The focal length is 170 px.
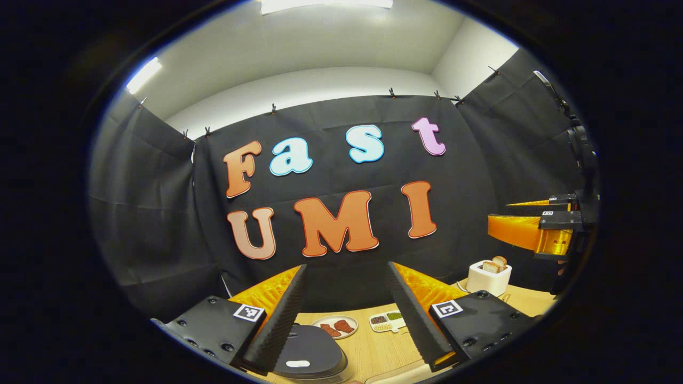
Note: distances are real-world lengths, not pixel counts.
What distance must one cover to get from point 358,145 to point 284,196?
1.583ft

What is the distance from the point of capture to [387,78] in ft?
4.943

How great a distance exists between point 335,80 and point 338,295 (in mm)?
2117

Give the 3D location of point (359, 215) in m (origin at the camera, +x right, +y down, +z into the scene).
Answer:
(0.077, 0.110, 0.766)

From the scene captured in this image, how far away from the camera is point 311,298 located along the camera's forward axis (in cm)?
73.5

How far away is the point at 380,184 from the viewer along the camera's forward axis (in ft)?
2.541

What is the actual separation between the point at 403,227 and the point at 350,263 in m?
0.306

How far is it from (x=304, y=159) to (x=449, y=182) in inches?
29.73

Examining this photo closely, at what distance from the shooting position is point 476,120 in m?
0.747

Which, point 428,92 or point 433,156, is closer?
point 433,156

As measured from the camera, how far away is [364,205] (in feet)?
2.526

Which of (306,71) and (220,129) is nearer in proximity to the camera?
(220,129)

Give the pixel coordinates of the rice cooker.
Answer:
[309, 352]

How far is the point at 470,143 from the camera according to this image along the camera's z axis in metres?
0.733

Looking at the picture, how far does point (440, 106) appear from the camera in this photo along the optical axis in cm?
82.7

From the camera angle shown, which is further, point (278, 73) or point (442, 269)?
point (278, 73)

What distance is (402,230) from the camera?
0.712 m

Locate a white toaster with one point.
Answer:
(489, 277)

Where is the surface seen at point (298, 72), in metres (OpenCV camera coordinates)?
(-0.514, -1.609, 1.465)
